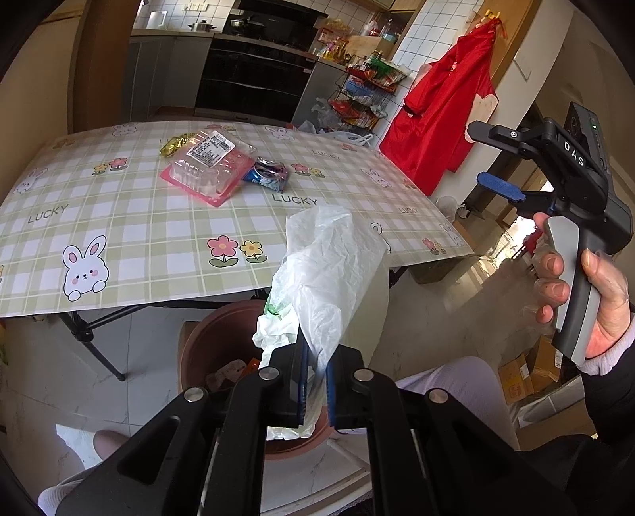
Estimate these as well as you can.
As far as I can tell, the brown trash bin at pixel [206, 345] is 36.3 centimeters from the camera.
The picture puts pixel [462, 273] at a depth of 166.6 centimeters.
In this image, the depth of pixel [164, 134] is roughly 45.4 centimeters.
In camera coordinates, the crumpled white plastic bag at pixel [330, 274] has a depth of 11.0 centimeters.
